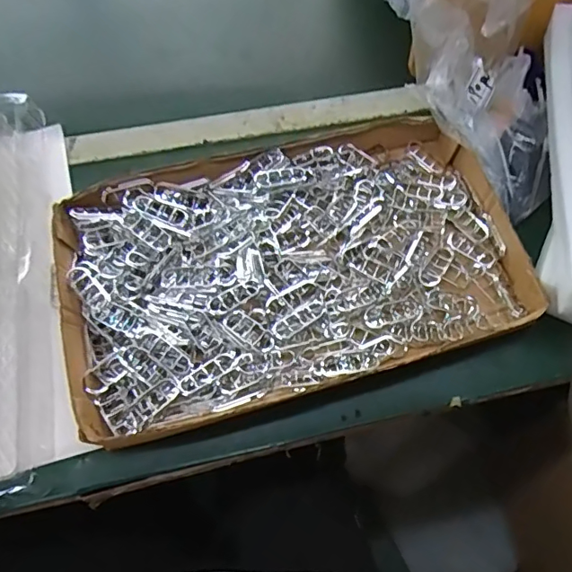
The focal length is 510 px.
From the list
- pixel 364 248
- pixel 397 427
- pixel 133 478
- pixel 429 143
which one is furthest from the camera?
pixel 397 427

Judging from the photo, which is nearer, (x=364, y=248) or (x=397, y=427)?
(x=364, y=248)

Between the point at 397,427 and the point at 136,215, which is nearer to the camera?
the point at 136,215

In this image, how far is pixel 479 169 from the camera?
1.699 feet

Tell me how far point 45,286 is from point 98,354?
0.098 meters

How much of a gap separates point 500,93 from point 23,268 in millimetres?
527

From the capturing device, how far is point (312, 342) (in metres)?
0.467

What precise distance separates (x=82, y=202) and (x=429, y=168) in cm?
35.6

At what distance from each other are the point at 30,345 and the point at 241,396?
206mm

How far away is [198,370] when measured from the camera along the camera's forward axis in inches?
18.06

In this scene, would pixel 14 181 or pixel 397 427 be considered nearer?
pixel 14 181

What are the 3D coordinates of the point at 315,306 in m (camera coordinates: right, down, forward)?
(0.029, 0.020, 0.482)

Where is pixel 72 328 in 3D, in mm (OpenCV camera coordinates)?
(-184, 39, 471)

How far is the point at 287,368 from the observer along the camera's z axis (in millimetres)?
458

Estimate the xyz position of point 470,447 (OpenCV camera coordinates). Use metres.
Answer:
(0.375, 0.328, 0.983)

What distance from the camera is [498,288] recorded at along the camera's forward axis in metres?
0.487

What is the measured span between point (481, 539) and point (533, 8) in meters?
0.917

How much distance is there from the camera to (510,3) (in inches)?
20.73

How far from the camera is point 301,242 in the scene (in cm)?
52.1

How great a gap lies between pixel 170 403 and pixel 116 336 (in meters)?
0.084

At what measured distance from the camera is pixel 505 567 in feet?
3.140

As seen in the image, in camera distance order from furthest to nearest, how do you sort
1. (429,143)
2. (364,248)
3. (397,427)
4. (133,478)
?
(397,427), (429,143), (364,248), (133,478)

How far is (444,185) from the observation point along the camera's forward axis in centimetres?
54.3
